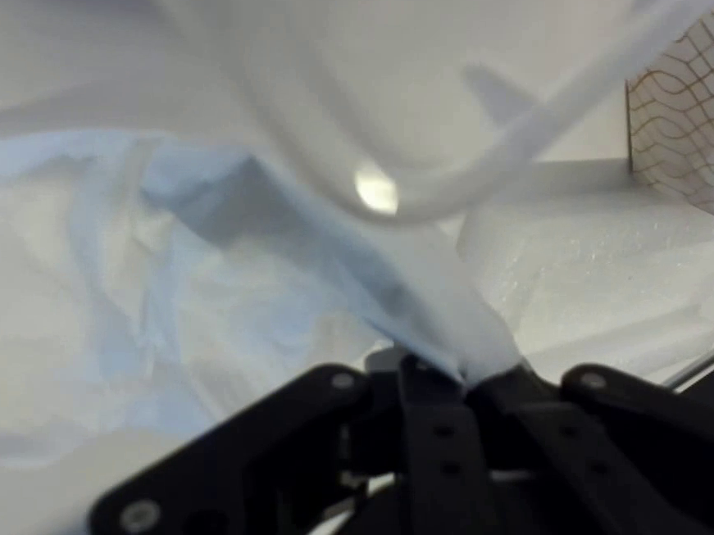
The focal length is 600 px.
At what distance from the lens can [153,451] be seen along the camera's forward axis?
226mm

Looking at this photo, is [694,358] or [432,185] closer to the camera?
[432,185]

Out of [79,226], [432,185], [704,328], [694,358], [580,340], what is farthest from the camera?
[694,358]

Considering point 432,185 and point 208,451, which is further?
point 432,185

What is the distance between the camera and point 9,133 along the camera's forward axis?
0.464ft

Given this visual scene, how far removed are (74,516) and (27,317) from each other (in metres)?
0.097

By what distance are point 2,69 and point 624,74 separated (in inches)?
8.96

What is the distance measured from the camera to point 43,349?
17.8 centimetres

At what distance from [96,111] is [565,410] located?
0.129 m

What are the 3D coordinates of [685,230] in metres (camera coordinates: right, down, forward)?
(0.166, -0.019, 0.319)

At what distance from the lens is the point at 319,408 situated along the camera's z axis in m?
0.110

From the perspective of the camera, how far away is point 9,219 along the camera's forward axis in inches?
6.03

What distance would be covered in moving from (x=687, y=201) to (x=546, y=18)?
0.384ft

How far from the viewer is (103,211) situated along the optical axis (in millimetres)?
167

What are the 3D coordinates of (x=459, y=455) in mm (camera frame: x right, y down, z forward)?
(15, 29, 93)

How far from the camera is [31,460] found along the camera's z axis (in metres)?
0.197

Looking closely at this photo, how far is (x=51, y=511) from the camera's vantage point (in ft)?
0.702

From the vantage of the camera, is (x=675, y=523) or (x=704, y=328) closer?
(x=675, y=523)

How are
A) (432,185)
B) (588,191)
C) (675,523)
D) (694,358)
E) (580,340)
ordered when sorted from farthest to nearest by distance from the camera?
1. (694,358)
2. (580,340)
3. (588,191)
4. (432,185)
5. (675,523)

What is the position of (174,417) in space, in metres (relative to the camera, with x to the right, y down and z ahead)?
(-0.068, 0.056, 0.218)

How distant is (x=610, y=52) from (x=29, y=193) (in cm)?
21.8

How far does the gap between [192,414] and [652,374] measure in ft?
1.066

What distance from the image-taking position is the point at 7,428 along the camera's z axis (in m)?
0.185
